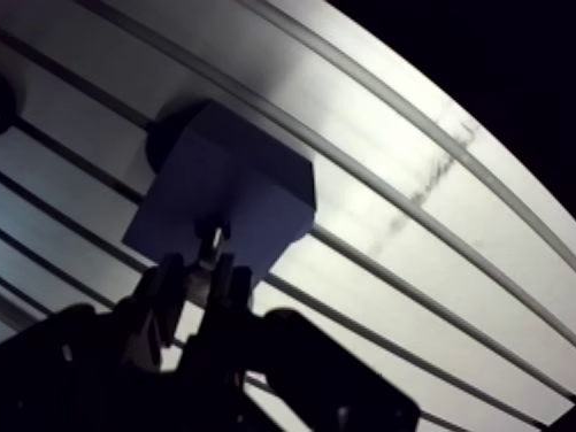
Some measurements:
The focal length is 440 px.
Tell me which of the spot at pixel column 354, row 265 and the spot at pixel column 213, row 132 sits nearer to the lens.
Answer:
The spot at pixel column 213, row 132
How much distance separates the camera from the spot at pixel column 229, row 224? (in mm) Roughly is fine.
Answer:
216 millimetres
Is the spot at pixel column 411, row 108 in excess of 200 millimetres from the lens? (Y/N)
Answer:
Y
What is the distance between the spot at pixel column 227, row 182 and the spot at pixel column 354, row 265, measured point to point? (in mm) Roughly is fine.
Answer:
135 millimetres
Quick one: depth of the spot at pixel column 147, row 205? (in mm) Roughly is fine.
Answer:
212 millimetres
How long would a straight line from the spot at pixel column 213, row 132 to the spot at pixel column 229, row 224 be? (in mm) Roughly is fine.
Answer:
46 millimetres
Depth to the spot at pixel column 40, row 221, please. (in mm) Roughly is fine.
Answer:
299 millimetres
